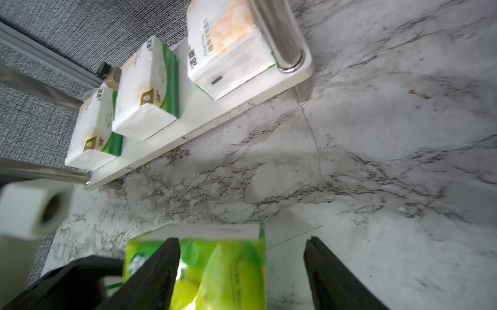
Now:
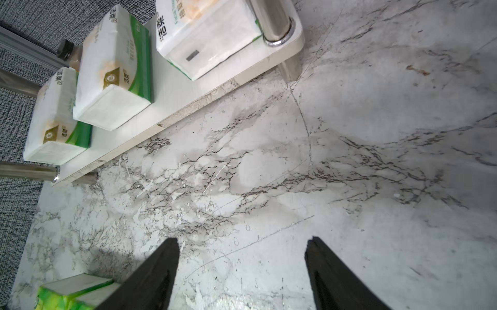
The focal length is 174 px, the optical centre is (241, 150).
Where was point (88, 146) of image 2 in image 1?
[119, 154]
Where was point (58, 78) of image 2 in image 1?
[98, 95]
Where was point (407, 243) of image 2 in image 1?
[413, 255]
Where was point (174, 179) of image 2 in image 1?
[192, 187]
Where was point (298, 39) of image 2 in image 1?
[308, 68]
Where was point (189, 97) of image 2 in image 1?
[211, 114]
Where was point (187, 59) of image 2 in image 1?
[212, 83]
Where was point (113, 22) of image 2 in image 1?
[149, 50]
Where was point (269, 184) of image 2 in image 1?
[281, 194]
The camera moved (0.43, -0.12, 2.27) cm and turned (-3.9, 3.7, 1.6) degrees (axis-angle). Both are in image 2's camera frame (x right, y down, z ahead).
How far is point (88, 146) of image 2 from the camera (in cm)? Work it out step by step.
In image 1: (119, 154)
Lens distortion: small
With the camera's turn undone = (119, 154) rotated by (3.9, -3.7, -1.6) degrees = (101, 146)
Parallax in x = 101 - 88 = 13 px
Pixels from centre = 101 - 241 = -140 px
Depth = (focal length · move right - pixels from centre · move ahead) / parallax = (174 · 0.43 - (-140) · 2.27) / 13 = (74.82 - (-317.8)) / 13 = 392.62 / 13 = 30.2 cm
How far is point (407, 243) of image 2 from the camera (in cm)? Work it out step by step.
In image 1: (413, 255)
Lens distortion: small, but non-square pixels can throw off triangulation
Depth by eye ≈ 14.2 cm
